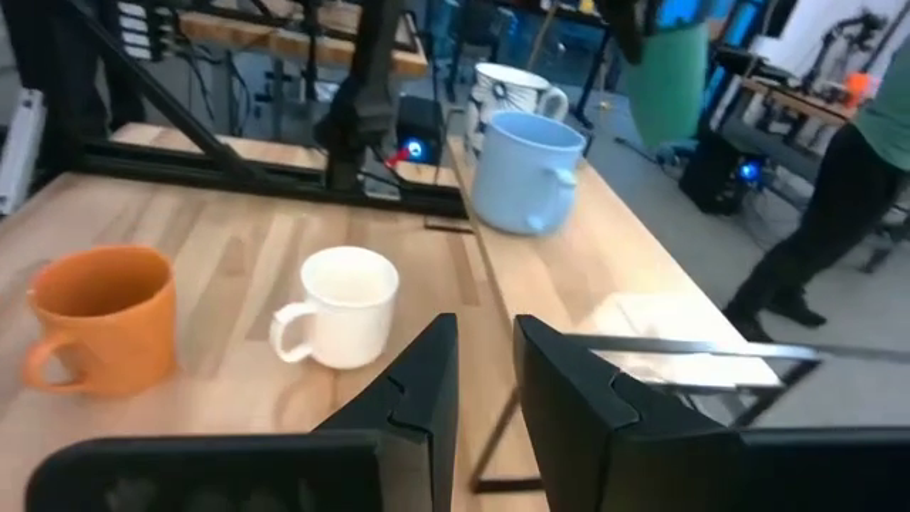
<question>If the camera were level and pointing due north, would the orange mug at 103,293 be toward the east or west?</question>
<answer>West.</answer>
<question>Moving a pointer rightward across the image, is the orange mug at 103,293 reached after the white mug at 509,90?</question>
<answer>No.</answer>
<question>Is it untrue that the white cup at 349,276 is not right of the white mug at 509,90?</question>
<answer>No.</answer>
